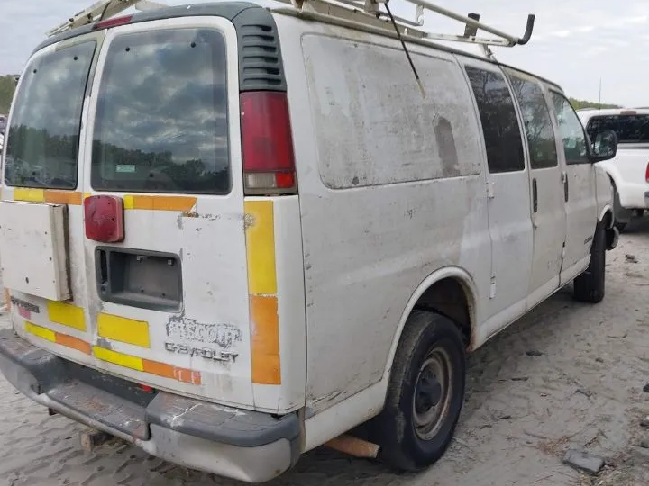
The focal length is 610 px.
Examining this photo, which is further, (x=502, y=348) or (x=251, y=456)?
(x=502, y=348)

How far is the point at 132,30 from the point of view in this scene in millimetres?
2590

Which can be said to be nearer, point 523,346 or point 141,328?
point 141,328

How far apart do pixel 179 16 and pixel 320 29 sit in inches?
22.5

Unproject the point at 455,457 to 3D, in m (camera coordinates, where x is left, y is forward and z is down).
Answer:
(-0.73, 3.40, 1.19)

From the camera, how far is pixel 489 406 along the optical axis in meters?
4.02

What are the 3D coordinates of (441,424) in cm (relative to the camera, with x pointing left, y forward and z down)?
(-64, 334, 99)

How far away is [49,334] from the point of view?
305 cm

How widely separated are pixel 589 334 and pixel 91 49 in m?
4.60

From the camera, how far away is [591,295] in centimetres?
617

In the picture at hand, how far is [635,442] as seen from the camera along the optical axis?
3.51 m

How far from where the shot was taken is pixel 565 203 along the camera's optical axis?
190 inches

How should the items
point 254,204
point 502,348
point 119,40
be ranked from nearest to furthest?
point 254,204
point 119,40
point 502,348

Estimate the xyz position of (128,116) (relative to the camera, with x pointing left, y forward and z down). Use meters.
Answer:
(0.82, 2.59, -0.53)

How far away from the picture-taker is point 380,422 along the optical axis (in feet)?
9.56

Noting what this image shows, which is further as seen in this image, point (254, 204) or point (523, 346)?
point (523, 346)

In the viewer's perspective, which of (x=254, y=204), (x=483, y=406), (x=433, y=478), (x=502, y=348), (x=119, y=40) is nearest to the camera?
(x=254, y=204)

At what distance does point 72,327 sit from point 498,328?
2488mm

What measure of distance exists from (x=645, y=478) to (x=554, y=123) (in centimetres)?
274

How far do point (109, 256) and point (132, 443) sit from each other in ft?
2.59

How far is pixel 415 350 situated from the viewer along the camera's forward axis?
2.97 metres

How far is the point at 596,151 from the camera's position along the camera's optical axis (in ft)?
18.4

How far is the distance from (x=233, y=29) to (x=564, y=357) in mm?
3813
